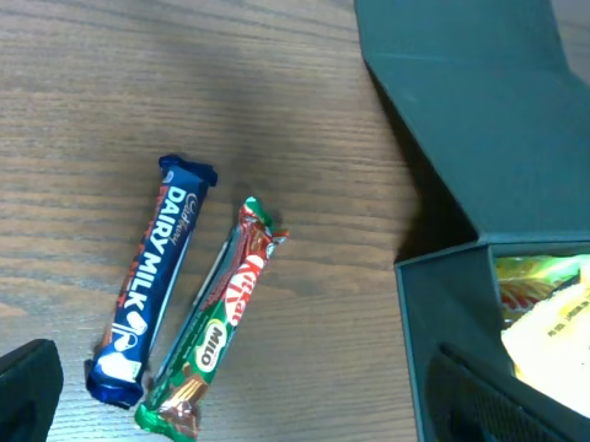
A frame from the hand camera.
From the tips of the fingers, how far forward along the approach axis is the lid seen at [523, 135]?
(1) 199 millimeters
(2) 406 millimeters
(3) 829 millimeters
1
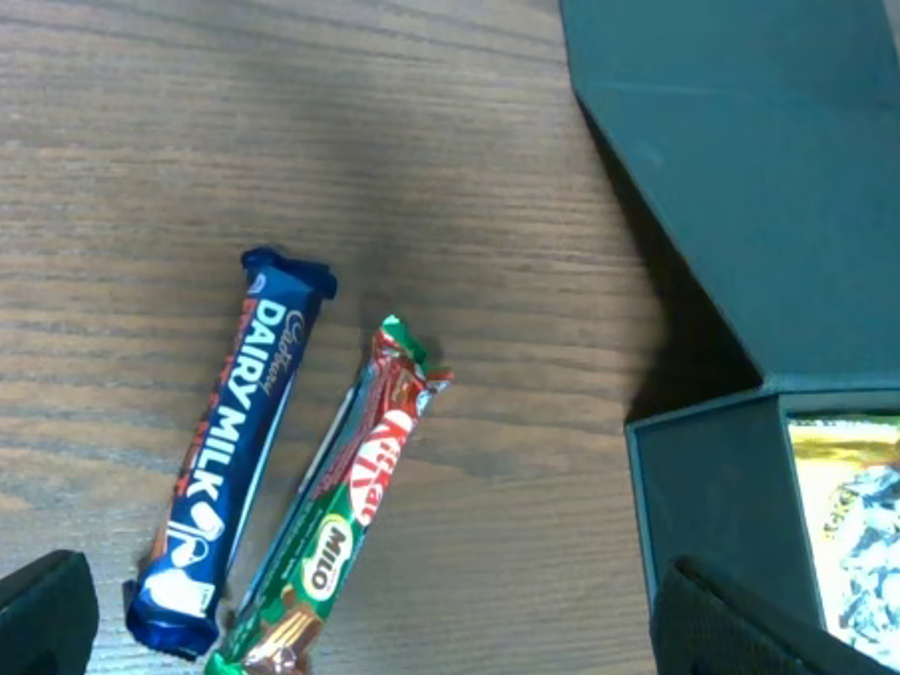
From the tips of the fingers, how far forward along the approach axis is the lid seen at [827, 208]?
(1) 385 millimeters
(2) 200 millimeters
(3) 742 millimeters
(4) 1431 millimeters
2
